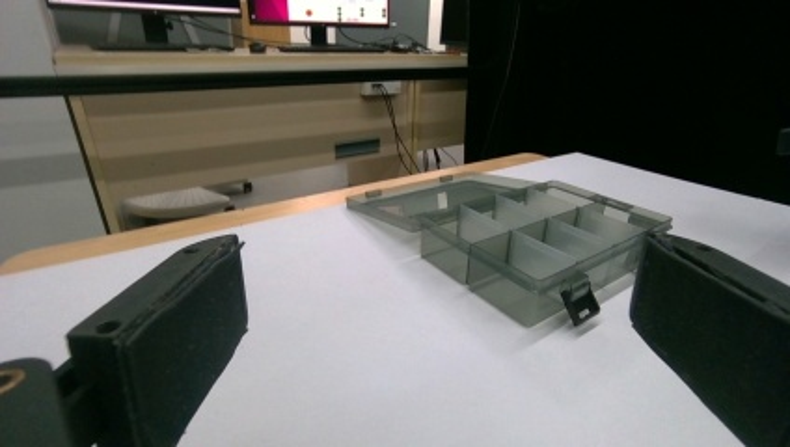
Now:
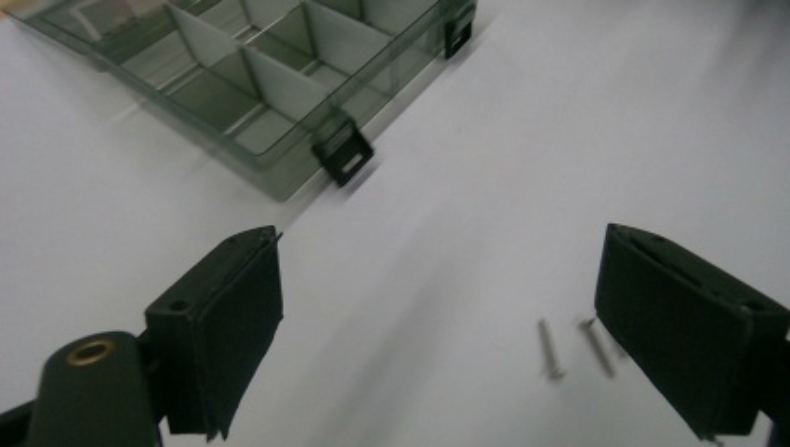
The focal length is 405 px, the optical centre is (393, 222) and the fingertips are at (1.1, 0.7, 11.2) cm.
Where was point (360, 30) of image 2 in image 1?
[588, 237]
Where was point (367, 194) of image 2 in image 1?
[593, 339]
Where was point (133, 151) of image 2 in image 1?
[417, 278]
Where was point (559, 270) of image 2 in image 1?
out of view
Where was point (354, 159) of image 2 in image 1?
[585, 311]
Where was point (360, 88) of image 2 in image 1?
[593, 267]
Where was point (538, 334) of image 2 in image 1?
out of view
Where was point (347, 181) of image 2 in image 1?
[579, 324]
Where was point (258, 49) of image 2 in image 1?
[522, 233]
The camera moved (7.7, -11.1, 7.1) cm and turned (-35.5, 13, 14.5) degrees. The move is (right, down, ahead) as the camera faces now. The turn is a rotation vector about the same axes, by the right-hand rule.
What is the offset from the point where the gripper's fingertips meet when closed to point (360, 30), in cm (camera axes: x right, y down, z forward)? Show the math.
Same point in image 1: (588, 237)
Lens distortion: small
Without the rotation = (588, 237) rotated by (35.5, -13, -14.5) degrees = (475, -81)
Disparity in x = 475 − 360 = 115 px
Pixels from centre = 475 − 393 = 82 px
Depth = (focal length × move right − pixels from centre × move ahead) ÷ disparity = (405 × 7.7 − 82 × 7.1) ÷ 115 = (3118.5 − 582.2) ÷ 115 = 2536.3 ÷ 115 = 22.1 cm
Right of the camera = (x − centre x) × depth ÷ focal length = (360 − 393) × 22.1 ÷ 405 = -1.8 cm
Down from the camera = (y − centre y) × depth ÷ focal length = (30 − 222) × 22.1 ÷ 405 = -10.5 cm
Offset = (right, down, depth) − fingertips = (-1.8, -10.5, 22.1) − (1.1, 0.7, 11.2) = (-2.9, -11.2, 10.9) cm
Between the fingers? no
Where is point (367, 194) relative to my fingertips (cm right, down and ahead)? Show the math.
Same point in image 1: (593, 339)
Lens distortion: small
Without the rotation = (593, 339) rotated by (35.5, -13, -14.5) degrees = (484, 40)
Disparity in y = 40 − 194 = -154 px
Pixels from centre = 40 − 222 = -182 px
Depth = (focal length × move down − pixels from centre × move ahead) ÷ disparity = (405 × (-11.1) − (-182) × 7.1) ÷ (-154) = (-4495.5 − (-1292.2)) ÷ (-154) = -3203.3 ÷ (-154) = 20.8 cm
Right of the camera = (x − centre x) × depth ÷ focal length = (367 − 393) × 20.8 ÷ 405 = -1.3 cm
Down from the camera = (y − centre y) × depth ÷ focal length = (194 − 222) × 20.8 ÷ 405 = -1.4 cm
Offset = (right, down, depth) − fingertips = (-1.3, -1.4, 20.8) − (1.1, 0.7, 11.2) = (-2.4, -2.1, 9.6) cm
Between the fingers? no
